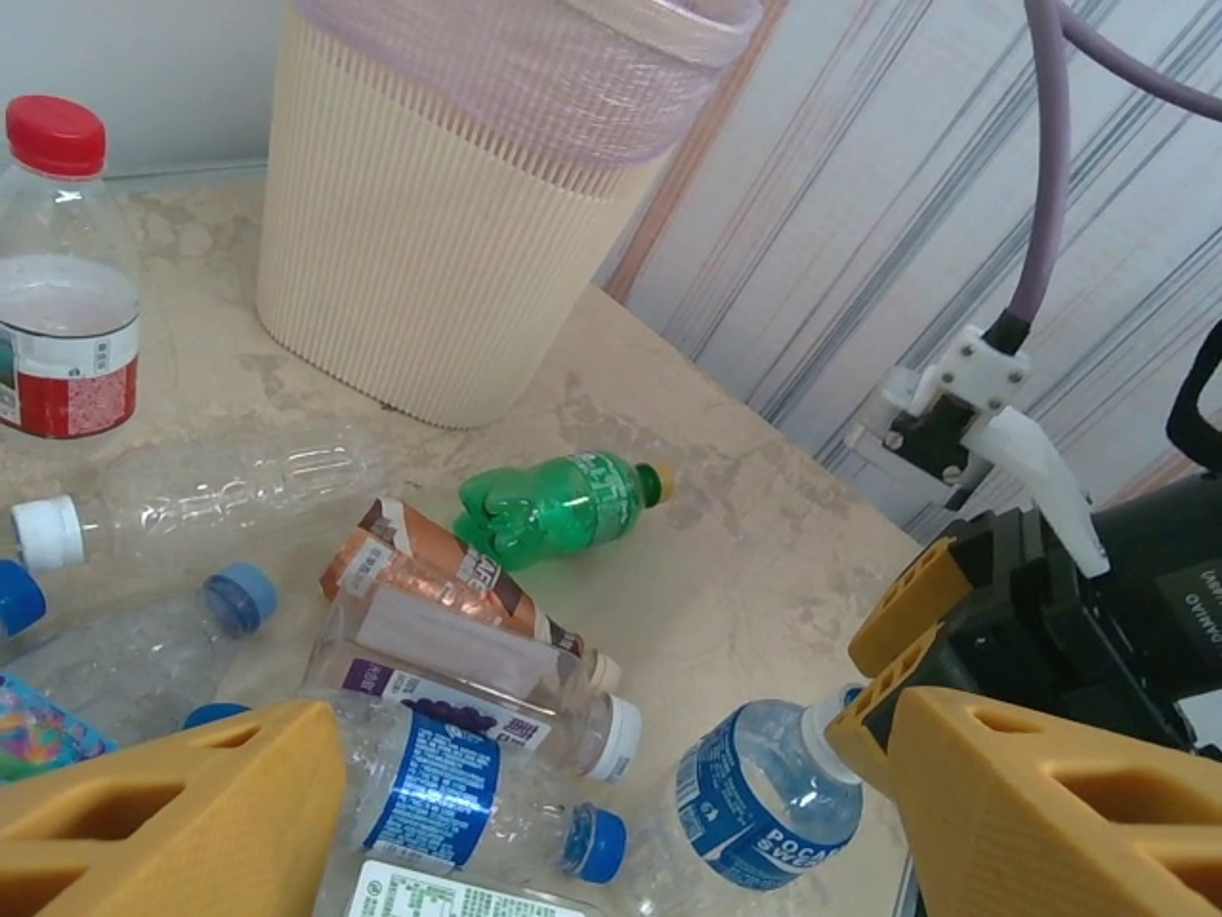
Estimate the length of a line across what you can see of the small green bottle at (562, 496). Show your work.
True size ≈ 5.8 cm
Edges: (555, 460), (573, 553)
Size in the image = √((573 - 555)² + (553 - 460)²) = 95 px
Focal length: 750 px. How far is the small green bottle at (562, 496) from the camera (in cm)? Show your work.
Depth = focal length × true size / size in the image = 750 × 5.8 / 95 = 45.8 cm
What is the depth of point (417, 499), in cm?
46.9
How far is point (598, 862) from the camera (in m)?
0.326
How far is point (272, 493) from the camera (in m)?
0.364
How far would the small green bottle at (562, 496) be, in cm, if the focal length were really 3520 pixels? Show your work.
Depth = focal length × true size / size in the image = 3520 × 5.8 / 95 = 214.9 cm
